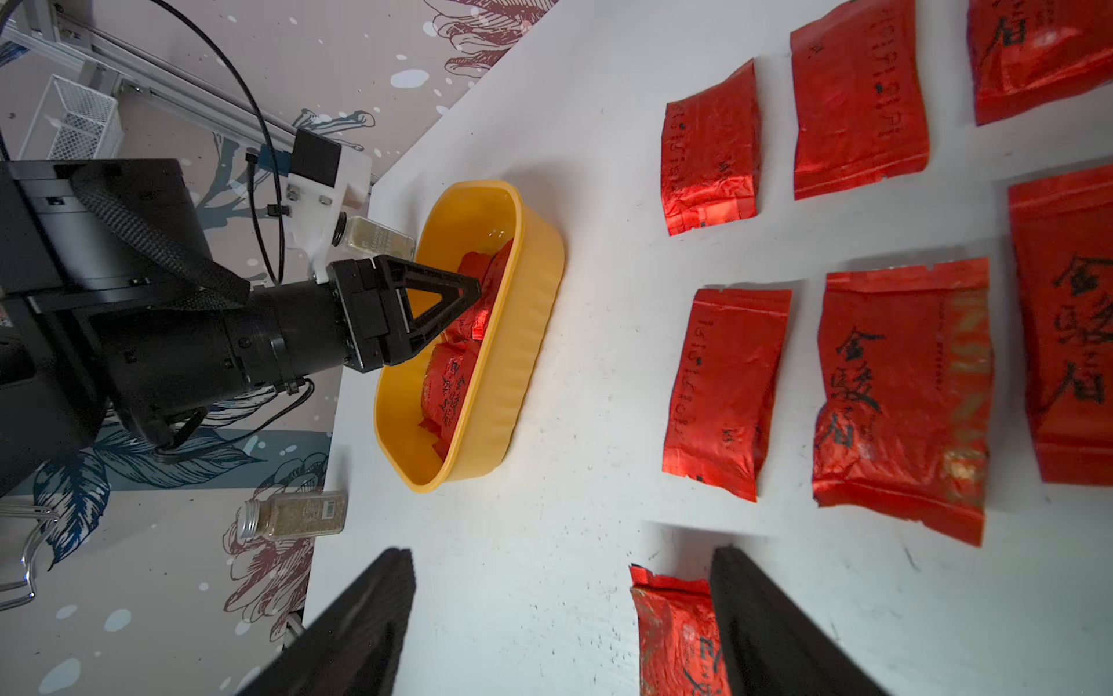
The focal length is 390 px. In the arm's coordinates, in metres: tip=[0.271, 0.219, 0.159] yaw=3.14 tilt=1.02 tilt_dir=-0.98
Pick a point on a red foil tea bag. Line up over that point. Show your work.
Red foil tea bag: pixel (906, 351)
Going straight down, the gripper lands at: (760, 523)
Gap right in the image ≈ 0.073 m
Gap up in the image ≈ 0.065 m
Image right, in the arm's axes = (cos(yaw), sin(yaw)) = (cos(3.14), sin(3.14)) = (-1.000, 0.002)
Image up, in the arm's axes = (-sin(yaw), cos(yaw)) = (-0.002, -1.000)
Move = gap right × image right + gap up × image up = 0.073 × (-1.000, 0.002) + 0.065 × (-0.002, -1.000) = (-0.073, -0.065) m
Goal = tip + move = (0.271, 0.219) + (-0.073, -0.065) = (0.198, 0.154) m
Distance to move = √((-0.073)² + (-0.065)²) = 0.098 m
Lined up before the move (within 0.02 m)? 0.098 ≥ 0.02, so no
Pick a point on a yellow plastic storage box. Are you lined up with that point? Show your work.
Yellow plastic storage box: pixel (481, 216)
Going straight down, the gripper lands at: (760, 523)
Gap right in the image ≈ -0.215 m
Gap up in the image ≈ 0.257 m
Image right, in the arm's axes = (cos(yaw), sin(yaw)) = (cos(3.14), sin(3.14)) = (-1.000, 0.002)
Image up, in the arm's axes = (-sin(yaw), cos(yaw)) = (-0.002, -1.000)
Move = gap right × image right + gap up × image up = -0.215 × (-1.000, 0.002) + 0.257 × (-0.002, -1.000) = (0.214, -0.257) m
Goal = tip + move = (0.271, 0.219) + (0.214, -0.257) = (0.485, -0.038) m
Distance to move = √(0.214² + (-0.257)²) = 0.334 m
Lined up (within 0.02 m)? 0.334 ≥ 0.02, so no
